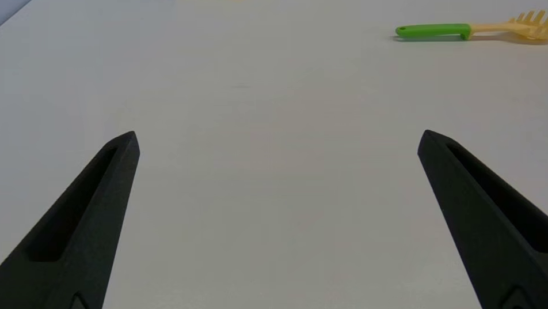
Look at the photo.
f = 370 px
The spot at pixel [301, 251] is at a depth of 0.205 m.
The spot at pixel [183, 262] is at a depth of 0.197 m.
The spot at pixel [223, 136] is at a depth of 0.278 m.
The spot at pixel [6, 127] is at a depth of 0.277 m.
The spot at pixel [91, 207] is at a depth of 0.083 m.
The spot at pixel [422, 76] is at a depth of 0.350 m.
